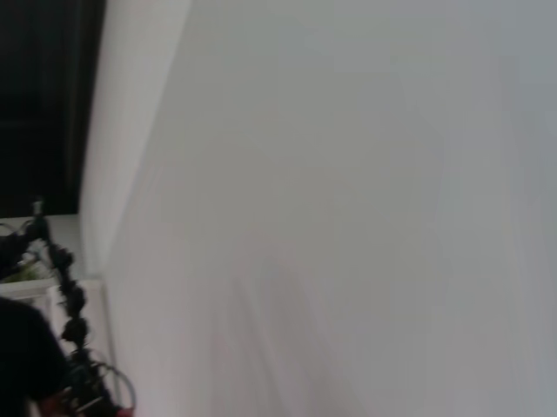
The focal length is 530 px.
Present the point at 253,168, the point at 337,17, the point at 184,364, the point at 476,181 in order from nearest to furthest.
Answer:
the point at 476,181 → the point at 337,17 → the point at 253,168 → the point at 184,364

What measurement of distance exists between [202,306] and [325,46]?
2.901 feet

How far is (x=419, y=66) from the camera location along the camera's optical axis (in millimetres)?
663

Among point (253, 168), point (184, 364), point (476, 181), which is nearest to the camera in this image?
point (476, 181)

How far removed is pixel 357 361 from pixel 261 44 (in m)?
0.63

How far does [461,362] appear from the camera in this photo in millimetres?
625

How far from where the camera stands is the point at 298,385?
0.99 m

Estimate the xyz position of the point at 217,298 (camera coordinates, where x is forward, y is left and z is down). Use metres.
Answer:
(1.371, 0.175, 0.231)

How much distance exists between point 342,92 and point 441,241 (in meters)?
0.29

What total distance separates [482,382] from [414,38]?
1.383 ft

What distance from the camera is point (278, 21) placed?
987 mm

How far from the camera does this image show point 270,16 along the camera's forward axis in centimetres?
101.5

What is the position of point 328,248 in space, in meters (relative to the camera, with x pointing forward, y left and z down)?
(0.870, -0.073, 0.065)

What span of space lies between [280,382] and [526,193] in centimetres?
68.2

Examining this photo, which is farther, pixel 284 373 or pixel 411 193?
pixel 284 373

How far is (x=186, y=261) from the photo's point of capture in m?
1.60

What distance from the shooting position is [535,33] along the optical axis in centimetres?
52.1

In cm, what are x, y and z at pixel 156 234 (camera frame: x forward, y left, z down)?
(191.7, 46.6, 8.8)

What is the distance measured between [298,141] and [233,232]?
37.8 centimetres

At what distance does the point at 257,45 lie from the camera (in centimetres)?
107.5

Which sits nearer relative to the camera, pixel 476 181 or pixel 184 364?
pixel 476 181

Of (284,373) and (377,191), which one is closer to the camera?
(377,191)

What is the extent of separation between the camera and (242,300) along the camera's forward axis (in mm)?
1218
